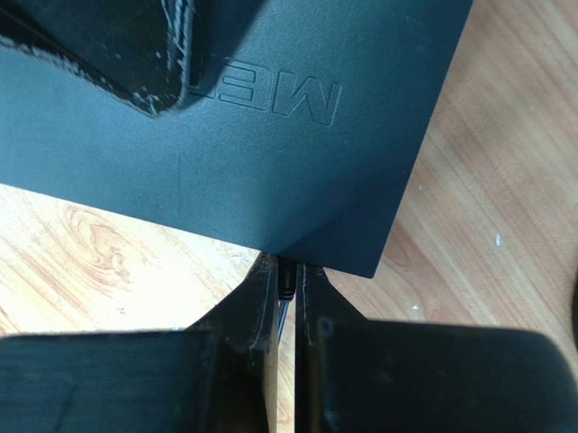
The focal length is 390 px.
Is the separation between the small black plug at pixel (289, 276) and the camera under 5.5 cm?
no
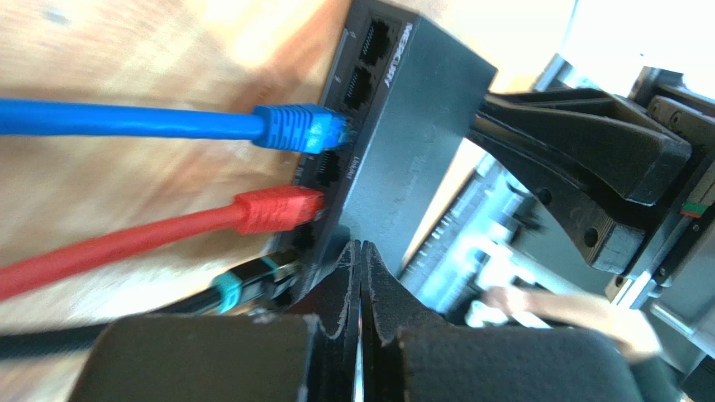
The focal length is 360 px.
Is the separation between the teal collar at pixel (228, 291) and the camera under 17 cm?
yes
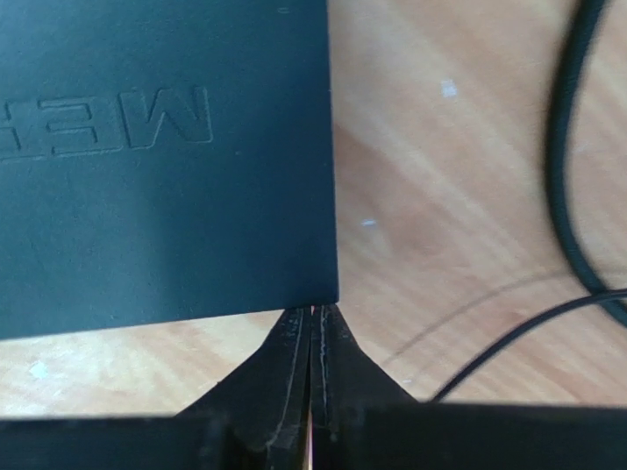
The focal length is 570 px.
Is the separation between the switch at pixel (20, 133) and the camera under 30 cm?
yes
